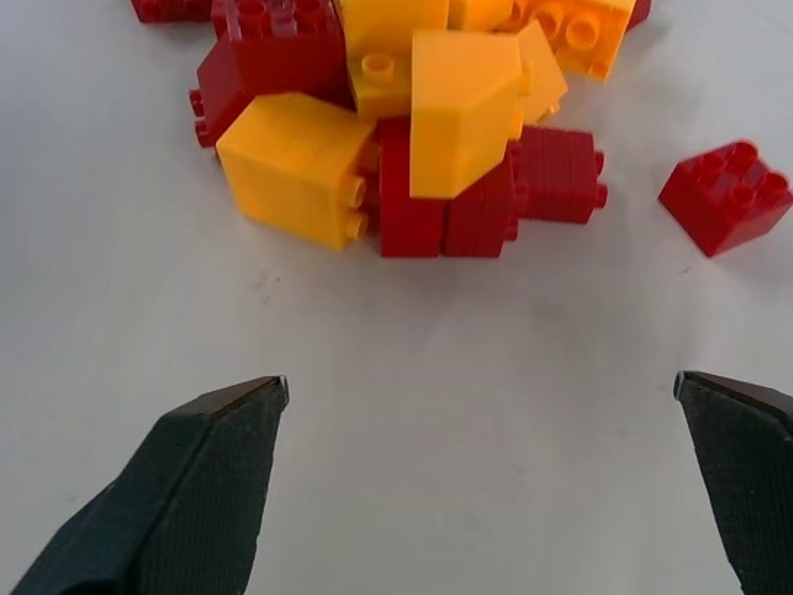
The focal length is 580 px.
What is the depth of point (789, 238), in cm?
20.6
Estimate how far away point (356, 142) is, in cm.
16.5
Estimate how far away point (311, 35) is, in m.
0.16
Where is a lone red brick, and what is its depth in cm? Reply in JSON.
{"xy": [728, 196], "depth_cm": 18.7}
